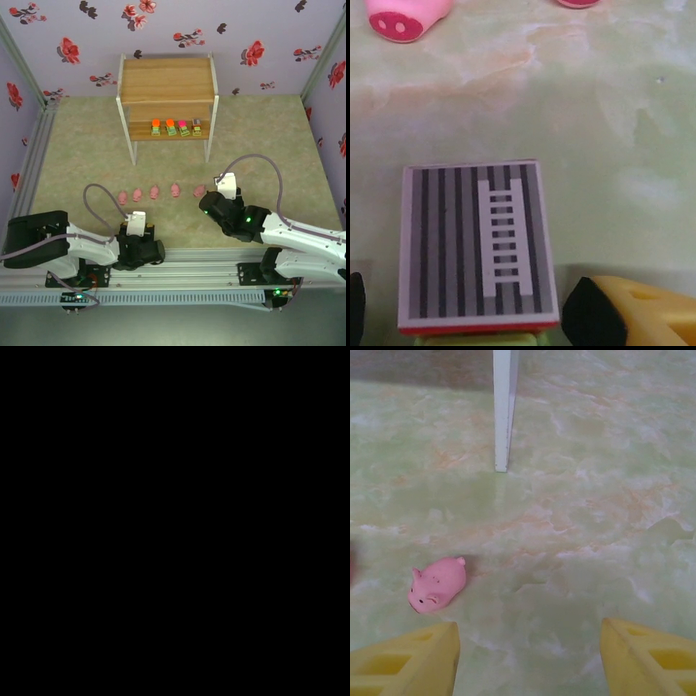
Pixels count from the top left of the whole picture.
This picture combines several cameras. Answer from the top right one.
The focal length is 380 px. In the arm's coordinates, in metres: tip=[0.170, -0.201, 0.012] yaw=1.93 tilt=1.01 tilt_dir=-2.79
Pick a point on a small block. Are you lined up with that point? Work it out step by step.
Small block: at (479, 244)
Going straight down, the gripper lands at: (475, 270)
Error right in the picture ≈ 0.000 m
Error up in the picture ≈ -0.002 m
Picture right, in the arm's axes = (cos(yaw), sin(yaw)) = (cos(1.93), sin(1.93)) = (-0.352, 0.936)
Picture up, in the arm's axes = (-sin(yaw), cos(yaw)) = (-0.936, -0.352)
Move = error right · picture right + error up · picture up = 0.000 · (-0.352, 0.936) + (-0.002) · (-0.936, -0.352) = (0.002, 0.001) m
Target = tip + move = (0.170, -0.201) + (0.002, 0.001) = (0.172, -0.200) m
Length of the move = √(0.002² + 0.001²) = 0.002 m
Lined up (within 0.02 m)? 0.002 < 0.02, so yes
